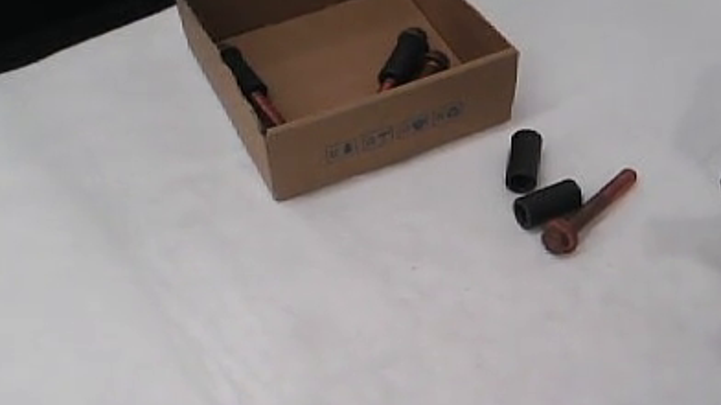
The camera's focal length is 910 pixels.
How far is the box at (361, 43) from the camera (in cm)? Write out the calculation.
Actual size ≈ 16.0 cm
Edge pixels: (216, 93), (472, 5)
Size in the image = √((472 - 216)² + (93 - 5)²) = 271 px
Depth = focal length × actual size / size in the image = 910 × 16.0 / 271 = 53.7 cm
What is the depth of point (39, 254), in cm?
48.8
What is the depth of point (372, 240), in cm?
49.2
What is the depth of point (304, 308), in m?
0.467
